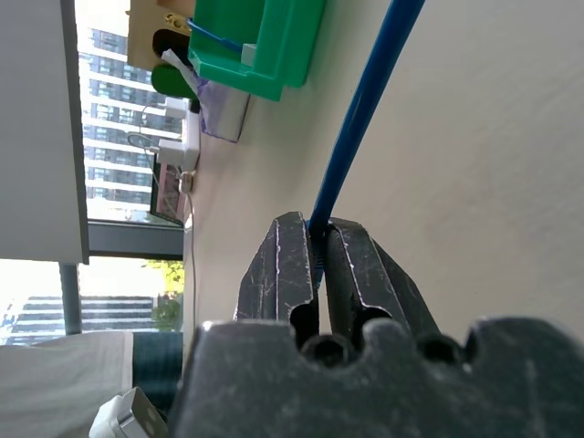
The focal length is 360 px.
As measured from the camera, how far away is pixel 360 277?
74 mm

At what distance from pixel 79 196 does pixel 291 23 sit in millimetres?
868

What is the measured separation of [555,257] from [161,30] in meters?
0.536

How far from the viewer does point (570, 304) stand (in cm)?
9.2

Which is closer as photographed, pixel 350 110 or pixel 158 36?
pixel 350 110

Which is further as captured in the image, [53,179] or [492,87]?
[53,179]

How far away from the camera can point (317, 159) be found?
0.798 ft

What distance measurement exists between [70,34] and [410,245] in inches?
35.16

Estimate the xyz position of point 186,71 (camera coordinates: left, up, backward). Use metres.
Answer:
(0.115, 0.165, -0.410)

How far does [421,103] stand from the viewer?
0.153m

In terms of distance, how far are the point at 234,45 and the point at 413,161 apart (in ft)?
0.788

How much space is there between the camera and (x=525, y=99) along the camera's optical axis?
0.361 ft

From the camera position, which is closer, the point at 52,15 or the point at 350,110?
the point at 350,110

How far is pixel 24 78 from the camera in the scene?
0.779m

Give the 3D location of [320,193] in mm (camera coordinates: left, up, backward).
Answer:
(-9, 6, -97)

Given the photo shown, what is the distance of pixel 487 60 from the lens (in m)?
0.124

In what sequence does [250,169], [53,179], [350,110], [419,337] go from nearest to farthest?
[419,337] < [350,110] < [250,169] < [53,179]

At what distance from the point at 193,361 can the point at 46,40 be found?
94.0 centimetres

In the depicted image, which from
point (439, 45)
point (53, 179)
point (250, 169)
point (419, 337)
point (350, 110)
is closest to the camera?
point (419, 337)

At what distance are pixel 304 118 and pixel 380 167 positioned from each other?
0.109 metres

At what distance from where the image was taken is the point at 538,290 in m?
0.099

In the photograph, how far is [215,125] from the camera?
0.428 m

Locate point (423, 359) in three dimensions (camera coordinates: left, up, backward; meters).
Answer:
(-0.021, -0.022, -0.055)
